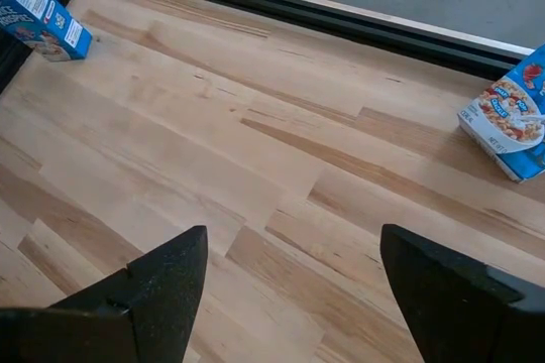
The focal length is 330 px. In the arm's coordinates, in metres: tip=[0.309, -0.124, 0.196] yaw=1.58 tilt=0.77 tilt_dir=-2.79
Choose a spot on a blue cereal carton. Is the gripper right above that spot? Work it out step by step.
Blue cereal carton: pixel (521, 119)
Spot straight below the gripper: (350, 279)
Gap right in the image ≈ 0.141 m
Gap up in the image ≈ 0.112 m
Image right, in the arm's axes = (cos(yaw), sin(yaw)) = (cos(1.58), sin(1.58)) = (-0.009, 1.000)
Image up, in the arm's axes = (-sin(yaw), cos(yaw)) = (-1.000, -0.009)
Move = gap right × image right + gap up × image up = 0.141 × (-0.009, 1.000) + 0.112 × (-1.000, -0.009) = (-0.113, 0.140) m
Target = tip + move = (0.309, -0.124) + (-0.113, 0.140) = (0.196, 0.016) m
Length of the move = √((-0.113)² + 0.140²) = 0.180 m
Lined up (within 0.02 m)? 0.180 ≥ 0.02, so no
